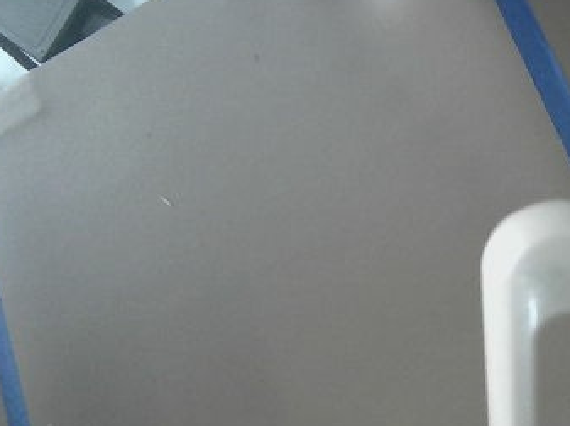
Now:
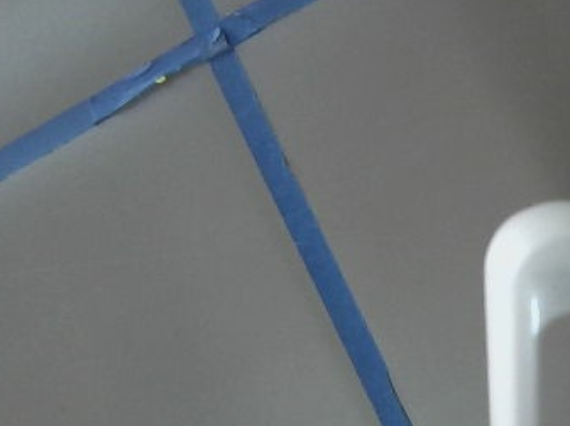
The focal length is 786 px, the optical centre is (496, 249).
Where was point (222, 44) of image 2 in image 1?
out of view
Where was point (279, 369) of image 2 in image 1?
out of view
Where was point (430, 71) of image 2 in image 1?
out of view
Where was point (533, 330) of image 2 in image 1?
moved
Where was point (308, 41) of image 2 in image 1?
out of view
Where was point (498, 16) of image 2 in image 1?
out of view
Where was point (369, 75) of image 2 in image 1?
out of view
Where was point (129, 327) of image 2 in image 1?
out of view
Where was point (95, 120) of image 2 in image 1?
out of view
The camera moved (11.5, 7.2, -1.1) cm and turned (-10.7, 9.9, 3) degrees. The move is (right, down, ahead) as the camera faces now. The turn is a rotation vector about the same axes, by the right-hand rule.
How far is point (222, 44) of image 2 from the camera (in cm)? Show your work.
Same point in image 1: out of view, so can't triangulate
Depth by eye ≈ 26.3 cm
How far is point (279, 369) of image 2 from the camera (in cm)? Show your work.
Same point in image 1: out of view, so can't triangulate
Depth by eye ≈ 26.5 cm
